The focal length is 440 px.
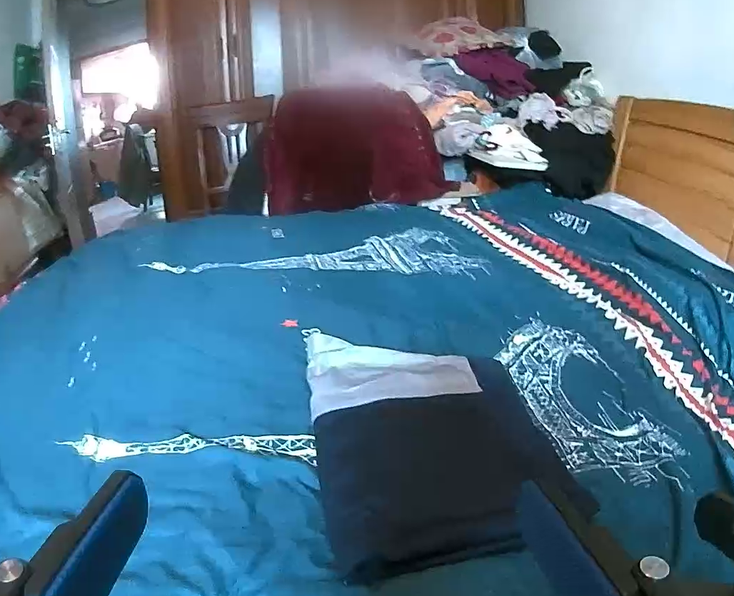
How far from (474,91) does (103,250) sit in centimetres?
152.4

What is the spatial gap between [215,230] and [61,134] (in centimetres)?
156.5

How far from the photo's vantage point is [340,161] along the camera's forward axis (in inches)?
63.32

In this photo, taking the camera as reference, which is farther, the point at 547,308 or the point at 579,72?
the point at 579,72

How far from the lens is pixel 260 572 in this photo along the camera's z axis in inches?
12.50

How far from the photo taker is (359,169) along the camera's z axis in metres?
1.610

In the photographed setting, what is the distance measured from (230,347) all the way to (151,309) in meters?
0.223

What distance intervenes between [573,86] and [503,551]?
5.677 ft

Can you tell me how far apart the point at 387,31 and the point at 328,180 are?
3.173 feet

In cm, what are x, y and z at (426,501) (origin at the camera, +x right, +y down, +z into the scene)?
(5.8, 18.8, 37.7)

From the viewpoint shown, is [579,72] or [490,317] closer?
[490,317]

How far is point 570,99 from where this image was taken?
4.874 feet

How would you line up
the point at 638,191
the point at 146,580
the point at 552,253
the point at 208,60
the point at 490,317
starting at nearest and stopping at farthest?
1. the point at 146,580
2. the point at 490,317
3. the point at 552,253
4. the point at 638,191
5. the point at 208,60

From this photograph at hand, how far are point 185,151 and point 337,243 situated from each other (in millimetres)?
1336

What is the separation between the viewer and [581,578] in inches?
2.64

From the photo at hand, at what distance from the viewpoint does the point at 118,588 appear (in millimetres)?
274

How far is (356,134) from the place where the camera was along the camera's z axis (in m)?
1.562

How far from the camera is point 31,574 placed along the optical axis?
0.168ft

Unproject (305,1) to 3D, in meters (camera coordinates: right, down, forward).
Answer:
(-0.267, -1.478, 1.799)

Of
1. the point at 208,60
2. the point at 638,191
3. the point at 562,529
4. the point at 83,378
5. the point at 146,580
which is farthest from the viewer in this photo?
the point at 208,60

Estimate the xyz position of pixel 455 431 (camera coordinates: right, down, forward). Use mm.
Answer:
(99, 145, 463)

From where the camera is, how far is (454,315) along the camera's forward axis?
2.437ft

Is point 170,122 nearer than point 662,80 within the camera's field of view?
No
